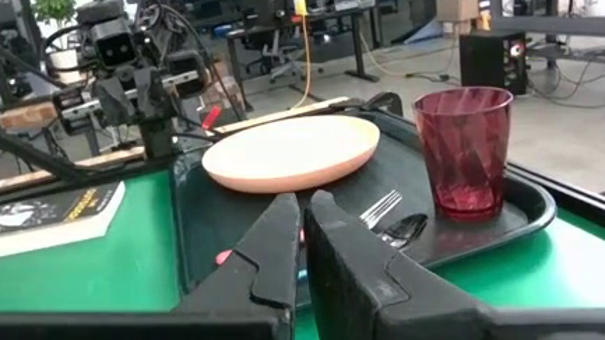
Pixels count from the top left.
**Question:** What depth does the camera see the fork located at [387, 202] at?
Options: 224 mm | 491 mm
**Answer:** 491 mm

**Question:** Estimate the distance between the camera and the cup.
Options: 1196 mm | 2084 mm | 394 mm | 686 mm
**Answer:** 394 mm

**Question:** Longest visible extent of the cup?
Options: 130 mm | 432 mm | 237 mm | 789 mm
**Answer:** 130 mm

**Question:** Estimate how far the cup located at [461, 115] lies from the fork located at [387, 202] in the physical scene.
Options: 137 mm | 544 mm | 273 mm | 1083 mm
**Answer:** 137 mm

